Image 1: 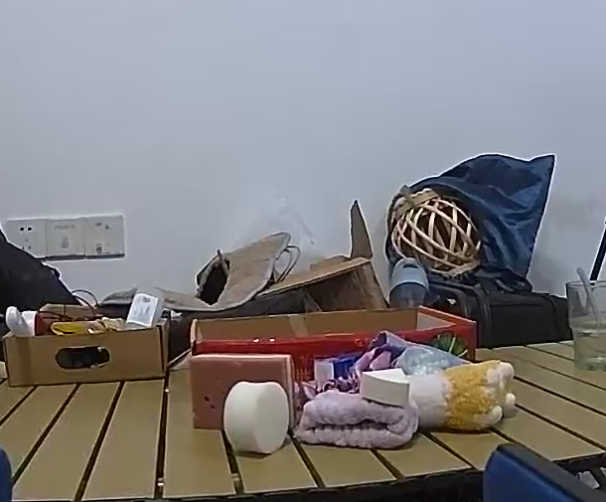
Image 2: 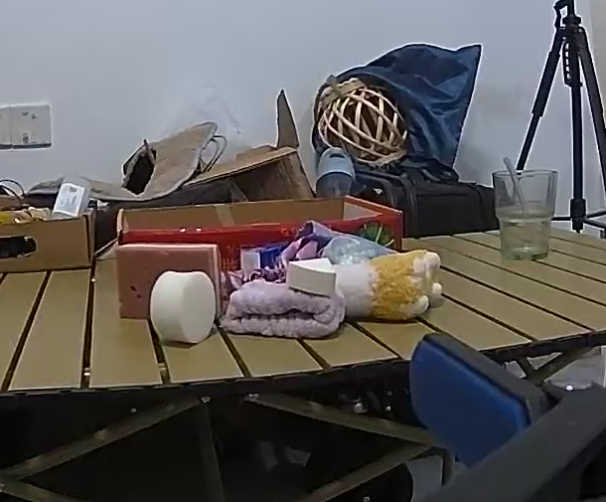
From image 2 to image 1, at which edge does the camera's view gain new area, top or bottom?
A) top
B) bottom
A
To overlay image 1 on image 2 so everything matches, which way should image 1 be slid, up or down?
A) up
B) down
A
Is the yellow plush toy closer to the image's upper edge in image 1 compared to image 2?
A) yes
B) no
B
